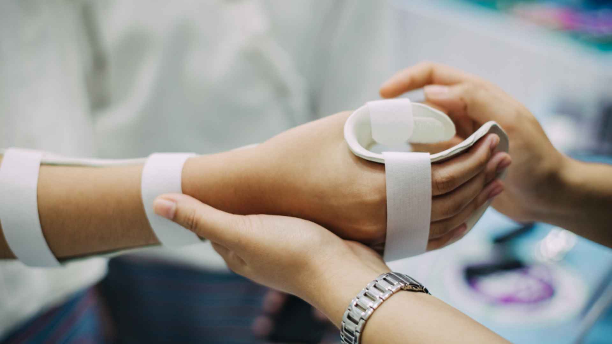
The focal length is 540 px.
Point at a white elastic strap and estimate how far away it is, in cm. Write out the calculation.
Location: (407, 203)
Edges: (405, 257), (409, 153)
Size in the image = √((409 − 405)² + (257 − 153)²) = 104 px
True size ≈ 6.0 cm
Depth = focal length × true size / size in the image = 540 × 6.0 / 104 = 31.2 cm
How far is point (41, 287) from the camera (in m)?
0.425
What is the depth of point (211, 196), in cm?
35.1
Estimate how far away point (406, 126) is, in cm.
33.5
